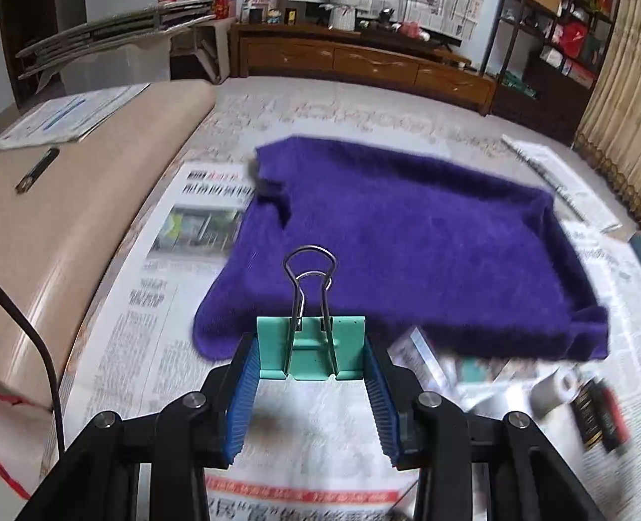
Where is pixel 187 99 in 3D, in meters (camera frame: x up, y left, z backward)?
(0.231, 0.187, -0.366)

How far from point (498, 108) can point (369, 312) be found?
97.04 inches

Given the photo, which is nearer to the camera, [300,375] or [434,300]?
[300,375]

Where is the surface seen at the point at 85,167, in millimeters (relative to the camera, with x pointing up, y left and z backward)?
(96, 239, -237)

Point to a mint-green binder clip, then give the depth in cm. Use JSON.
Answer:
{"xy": [311, 349], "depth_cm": 11.1}

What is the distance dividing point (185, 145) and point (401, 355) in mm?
353

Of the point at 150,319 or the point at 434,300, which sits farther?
the point at 434,300

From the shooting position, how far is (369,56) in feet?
5.386

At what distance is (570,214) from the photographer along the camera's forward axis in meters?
0.375

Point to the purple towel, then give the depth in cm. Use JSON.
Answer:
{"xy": [416, 246], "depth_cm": 26.6}

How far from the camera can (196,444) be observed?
0.059m

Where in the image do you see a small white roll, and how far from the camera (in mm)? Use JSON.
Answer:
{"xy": [554, 389], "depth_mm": 162}

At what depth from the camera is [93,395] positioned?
15.0 centimetres

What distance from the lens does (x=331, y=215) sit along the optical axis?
27.8 centimetres

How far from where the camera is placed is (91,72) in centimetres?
89.6

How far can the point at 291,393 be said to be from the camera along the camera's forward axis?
0.581ft

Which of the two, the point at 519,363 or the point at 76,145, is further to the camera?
the point at 76,145

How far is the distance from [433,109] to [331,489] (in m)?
2.066

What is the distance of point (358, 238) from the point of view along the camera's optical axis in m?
0.264

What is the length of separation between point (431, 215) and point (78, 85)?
5.335 ft
